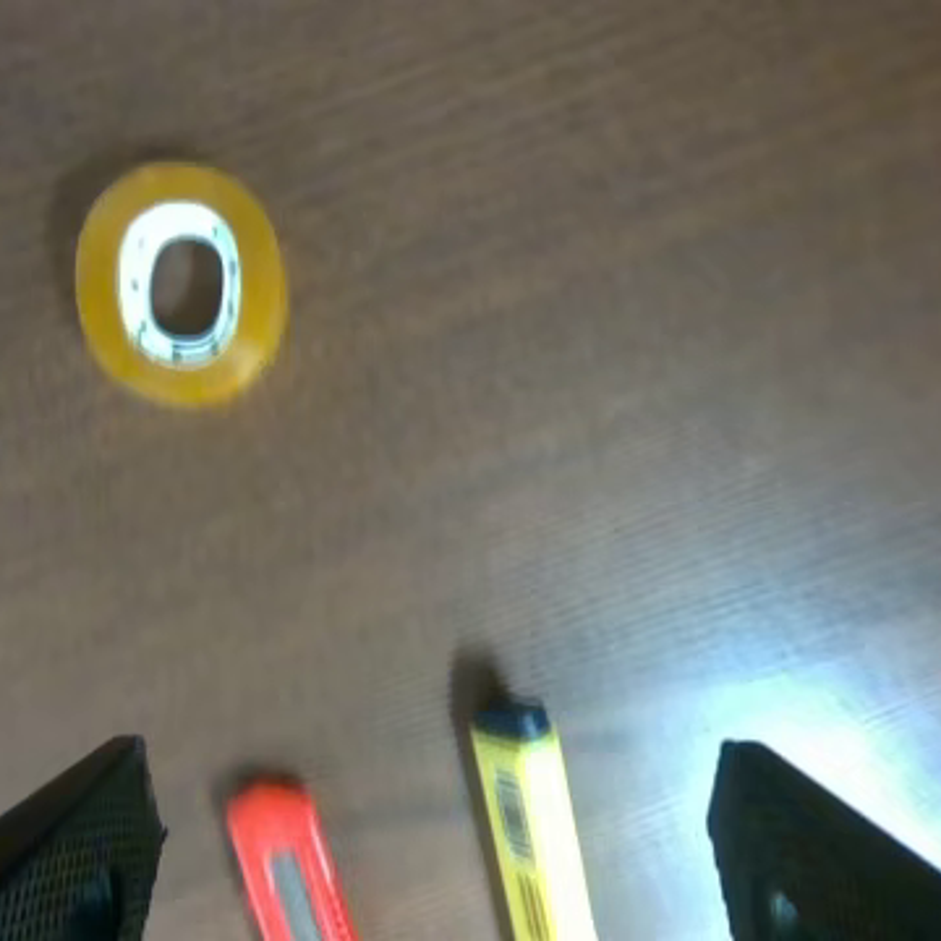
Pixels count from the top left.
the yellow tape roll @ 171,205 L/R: left
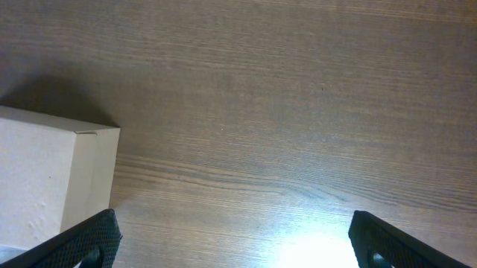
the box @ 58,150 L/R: left
